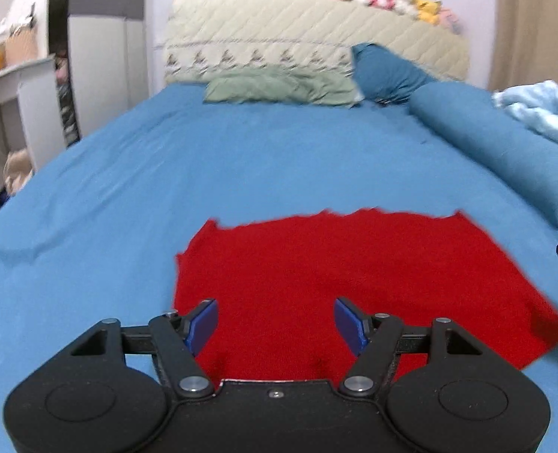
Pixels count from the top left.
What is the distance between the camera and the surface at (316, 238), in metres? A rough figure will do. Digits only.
0.34
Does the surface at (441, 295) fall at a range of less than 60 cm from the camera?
yes
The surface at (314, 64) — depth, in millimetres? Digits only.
1239
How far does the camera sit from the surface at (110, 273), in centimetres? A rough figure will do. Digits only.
27
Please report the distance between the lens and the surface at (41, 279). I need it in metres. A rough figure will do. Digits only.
0.24
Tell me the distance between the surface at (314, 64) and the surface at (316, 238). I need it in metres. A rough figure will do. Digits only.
1.24
